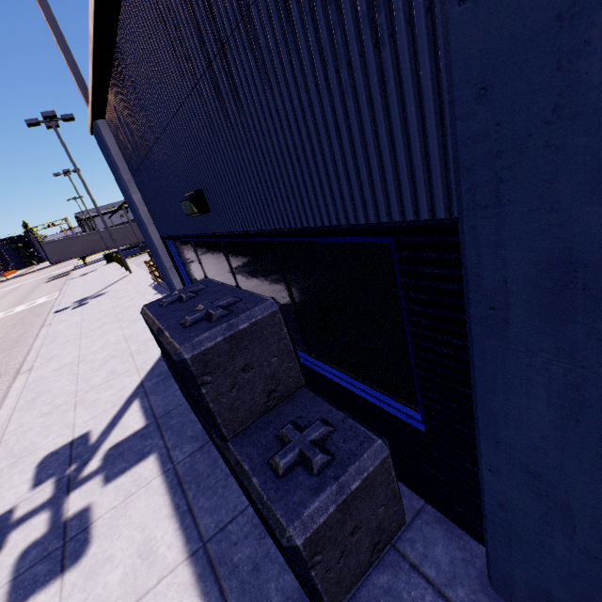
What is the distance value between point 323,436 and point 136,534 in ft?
8.17

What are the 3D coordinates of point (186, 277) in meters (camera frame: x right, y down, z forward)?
(-2.62, -0.53, 6.91)

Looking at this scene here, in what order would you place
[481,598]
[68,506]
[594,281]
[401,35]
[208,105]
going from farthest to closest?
[68,506], [208,105], [481,598], [401,35], [594,281]

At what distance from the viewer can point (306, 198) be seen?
2127 millimetres

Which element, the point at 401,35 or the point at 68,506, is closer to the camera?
the point at 401,35

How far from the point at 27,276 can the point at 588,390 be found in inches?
3407

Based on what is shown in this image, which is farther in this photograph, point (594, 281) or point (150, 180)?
point (150, 180)

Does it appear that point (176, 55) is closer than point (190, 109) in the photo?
Yes

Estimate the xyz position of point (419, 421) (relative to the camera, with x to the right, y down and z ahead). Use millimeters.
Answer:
(908, 929, 2314)

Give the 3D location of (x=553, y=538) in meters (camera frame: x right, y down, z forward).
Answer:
(1.21, 1.14, 1.45)

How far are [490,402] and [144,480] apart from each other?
4177 mm

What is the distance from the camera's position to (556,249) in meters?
0.93

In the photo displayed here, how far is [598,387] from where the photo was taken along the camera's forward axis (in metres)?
1.01

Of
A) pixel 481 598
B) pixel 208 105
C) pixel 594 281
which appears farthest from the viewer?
pixel 208 105

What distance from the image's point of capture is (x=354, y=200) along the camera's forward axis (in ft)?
5.84

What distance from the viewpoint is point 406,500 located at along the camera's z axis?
2.74m

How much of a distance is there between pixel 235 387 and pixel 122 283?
18.9m

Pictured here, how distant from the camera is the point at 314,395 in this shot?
113 inches

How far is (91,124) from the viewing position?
6086 millimetres

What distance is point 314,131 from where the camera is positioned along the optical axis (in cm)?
178

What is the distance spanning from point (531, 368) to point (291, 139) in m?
1.82

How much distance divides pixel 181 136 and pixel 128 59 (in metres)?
1.30

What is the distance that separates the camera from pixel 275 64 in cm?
180
